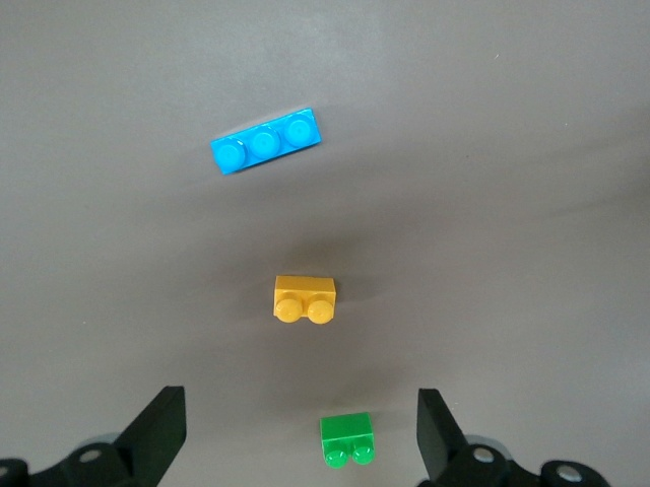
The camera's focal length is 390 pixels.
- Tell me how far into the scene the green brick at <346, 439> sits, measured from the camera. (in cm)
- 46.4 centimeters
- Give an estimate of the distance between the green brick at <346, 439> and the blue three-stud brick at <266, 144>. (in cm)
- 34.9 centimeters
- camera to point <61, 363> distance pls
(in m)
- 0.445 meters
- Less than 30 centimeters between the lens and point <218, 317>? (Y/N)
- N
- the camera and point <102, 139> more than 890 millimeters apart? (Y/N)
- N
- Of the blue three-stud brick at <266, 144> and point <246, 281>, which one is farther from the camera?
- point <246, 281>
